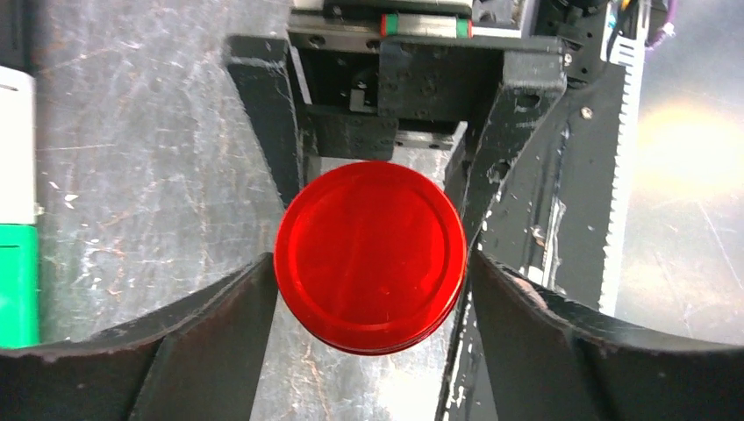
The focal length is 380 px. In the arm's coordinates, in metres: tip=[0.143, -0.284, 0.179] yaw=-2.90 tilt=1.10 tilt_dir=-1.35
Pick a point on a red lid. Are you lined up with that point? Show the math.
Red lid: at (370, 252)
Where the gripper would land if lowered straight down: (372, 259)
Offset right in the image ≈ -0.002 m
Offset up in the image ≈ -0.001 m
Image right, in the arm's axes = (cos(yaw), sin(yaw)) = (cos(-2.90), sin(-2.90)) = (-0.971, -0.239)
Image up, in the arm's axes = (-sin(yaw), cos(yaw)) = (0.239, -0.971)
Move = offset right × image right + offset up × image up = -0.002 × (-0.971, -0.239) + (-0.001) × (0.239, -0.971) = (0.002, 0.001) m
Goal = tip + move = (0.143, -0.284) + (0.002, 0.001) = (0.145, -0.283) m
Distance to move = √(0.002² + 0.001²) = 0.002 m
Lined up (within 0.02 m)? 0.002 < 0.02, so yes
